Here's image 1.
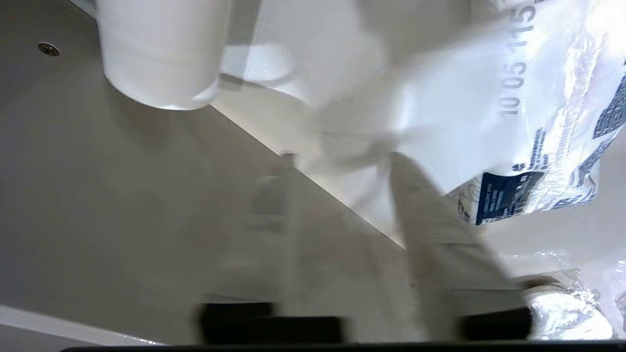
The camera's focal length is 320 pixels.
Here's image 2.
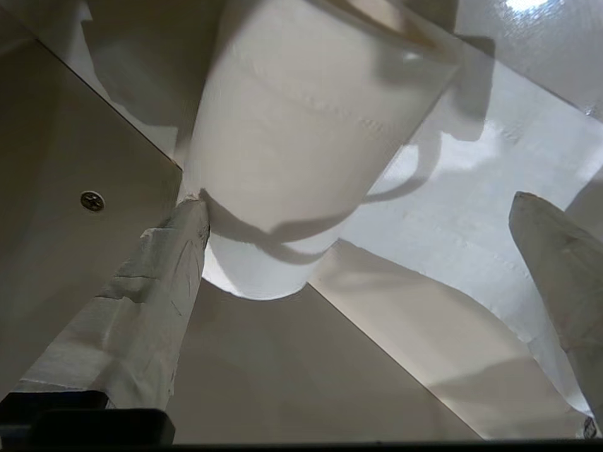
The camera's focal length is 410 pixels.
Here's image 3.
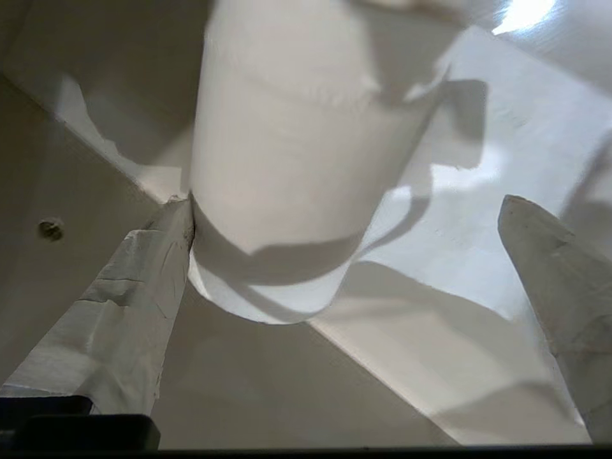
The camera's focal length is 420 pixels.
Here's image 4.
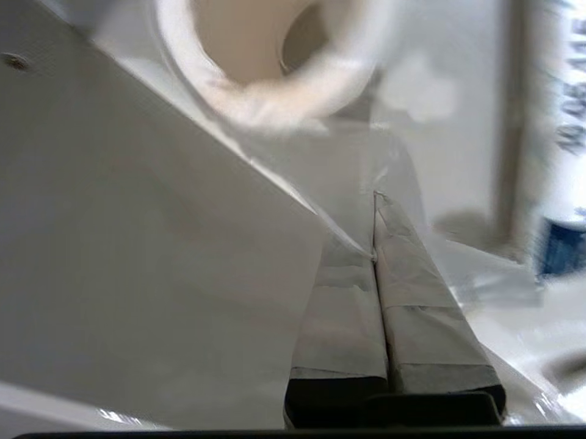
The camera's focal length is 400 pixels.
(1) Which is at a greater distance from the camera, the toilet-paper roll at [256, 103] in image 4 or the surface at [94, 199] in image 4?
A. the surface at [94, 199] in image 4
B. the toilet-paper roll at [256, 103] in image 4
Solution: B. the toilet-paper roll at [256, 103] in image 4
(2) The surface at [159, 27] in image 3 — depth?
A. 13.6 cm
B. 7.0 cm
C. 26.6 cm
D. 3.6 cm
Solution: A. 13.6 cm
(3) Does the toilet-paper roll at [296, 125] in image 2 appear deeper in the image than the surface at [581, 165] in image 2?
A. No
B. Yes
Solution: A. No
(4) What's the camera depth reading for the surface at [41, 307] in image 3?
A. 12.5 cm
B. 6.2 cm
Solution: A. 12.5 cm
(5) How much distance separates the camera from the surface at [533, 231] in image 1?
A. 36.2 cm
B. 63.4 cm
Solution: A. 36.2 cm
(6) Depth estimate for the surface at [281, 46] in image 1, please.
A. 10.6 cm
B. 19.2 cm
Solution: B. 19.2 cm
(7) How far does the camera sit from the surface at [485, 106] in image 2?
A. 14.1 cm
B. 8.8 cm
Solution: A. 14.1 cm
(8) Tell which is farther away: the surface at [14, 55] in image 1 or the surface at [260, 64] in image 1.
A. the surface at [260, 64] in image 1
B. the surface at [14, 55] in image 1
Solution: A. the surface at [260, 64] in image 1
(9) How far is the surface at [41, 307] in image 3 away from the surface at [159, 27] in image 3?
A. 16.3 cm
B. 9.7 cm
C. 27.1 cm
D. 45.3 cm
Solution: B. 9.7 cm
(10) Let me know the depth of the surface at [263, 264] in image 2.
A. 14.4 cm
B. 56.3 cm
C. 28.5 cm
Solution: A. 14.4 cm
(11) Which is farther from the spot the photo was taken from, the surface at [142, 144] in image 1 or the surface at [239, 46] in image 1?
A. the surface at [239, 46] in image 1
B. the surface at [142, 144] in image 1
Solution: A. the surface at [239, 46] in image 1
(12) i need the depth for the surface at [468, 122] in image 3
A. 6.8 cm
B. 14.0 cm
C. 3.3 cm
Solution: B. 14.0 cm
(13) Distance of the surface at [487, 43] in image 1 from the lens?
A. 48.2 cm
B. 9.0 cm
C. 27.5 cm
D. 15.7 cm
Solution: D. 15.7 cm
